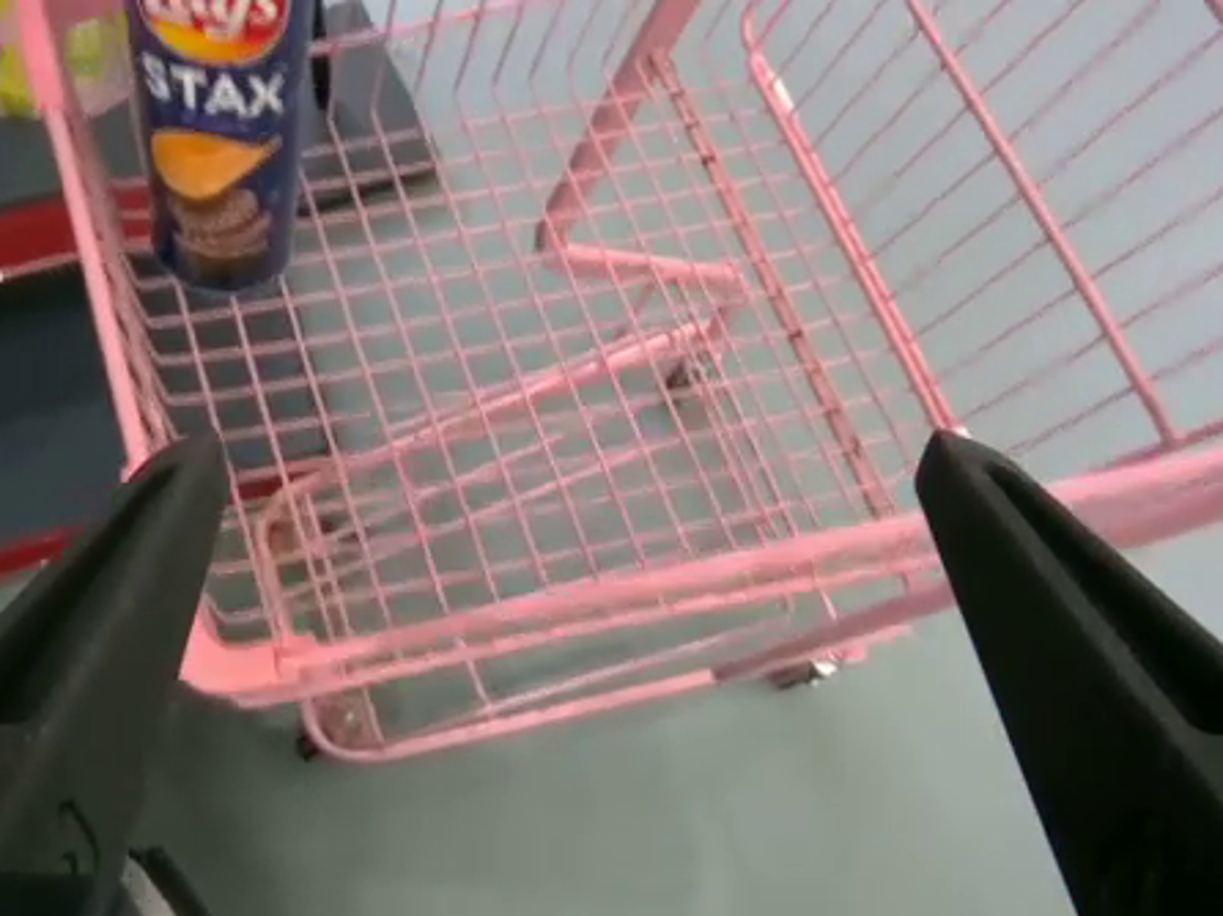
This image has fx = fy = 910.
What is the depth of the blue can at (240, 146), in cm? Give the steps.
Actual span ≈ 5.9 cm
Endpoints: (146, 146), (300, 146)
Span in pixels = 300 − 146 = 154 px
Depth = focal length × actual span / span in pixels = 910 × 5.9 / 154 = 34.9 cm
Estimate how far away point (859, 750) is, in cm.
100.9
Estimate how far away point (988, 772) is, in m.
1.02
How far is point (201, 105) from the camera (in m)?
0.33
